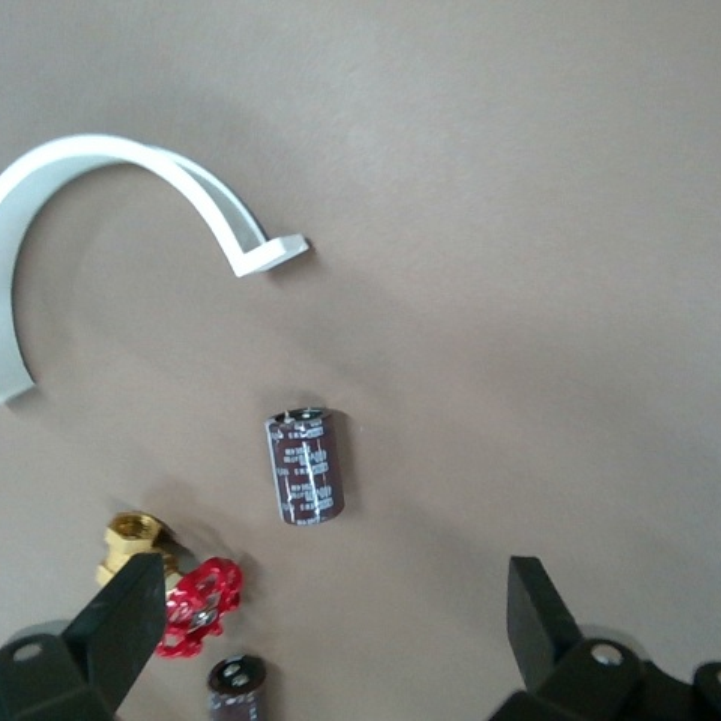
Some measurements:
**What's the move from fingertips to the dark brown capacitor near (302,446), per gripper axis?**
0.8 inches left, then 0.8 inches up, then 3.5 inches forward

